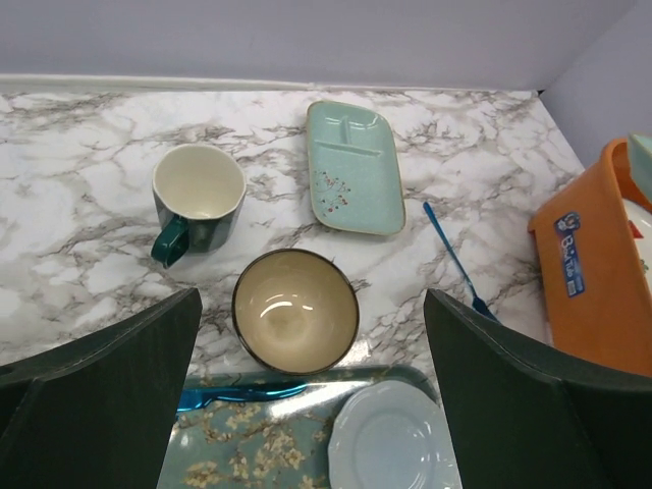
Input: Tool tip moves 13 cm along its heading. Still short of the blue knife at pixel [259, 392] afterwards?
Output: No.
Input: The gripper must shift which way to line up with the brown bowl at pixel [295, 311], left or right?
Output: Left.
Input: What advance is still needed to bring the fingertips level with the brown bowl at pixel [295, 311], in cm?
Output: 15.2 cm.
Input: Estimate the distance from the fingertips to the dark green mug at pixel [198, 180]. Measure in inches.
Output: 10.9 in.
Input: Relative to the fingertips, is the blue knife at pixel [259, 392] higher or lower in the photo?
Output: Lower.
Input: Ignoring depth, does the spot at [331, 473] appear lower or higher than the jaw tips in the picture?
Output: Lower.
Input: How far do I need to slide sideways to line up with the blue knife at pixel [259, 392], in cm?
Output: Left: 6.4 cm.
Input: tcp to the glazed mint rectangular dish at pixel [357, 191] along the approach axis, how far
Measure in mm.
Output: 341 mm.
